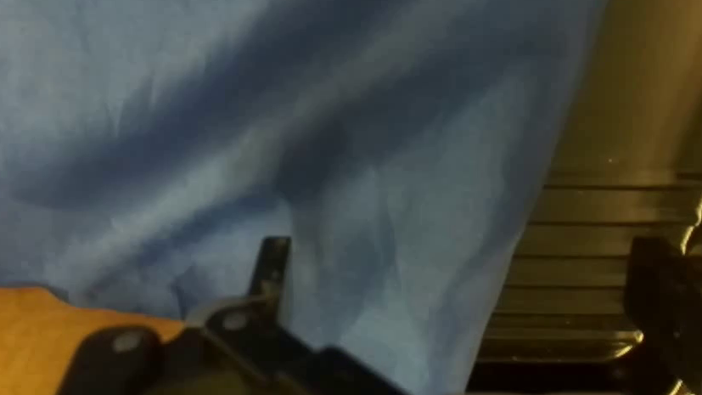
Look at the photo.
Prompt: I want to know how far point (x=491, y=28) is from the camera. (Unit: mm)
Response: About 140 millimetres.

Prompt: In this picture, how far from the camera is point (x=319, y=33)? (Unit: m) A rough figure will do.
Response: About 0.15 metres.

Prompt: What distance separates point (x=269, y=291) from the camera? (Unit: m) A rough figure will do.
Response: About 0.13 metres.

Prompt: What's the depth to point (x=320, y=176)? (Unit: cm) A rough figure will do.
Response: About 17 centimetres.

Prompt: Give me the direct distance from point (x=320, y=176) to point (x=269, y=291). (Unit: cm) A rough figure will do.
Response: About 5 centimetres.

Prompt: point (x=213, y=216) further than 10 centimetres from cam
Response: Yes.

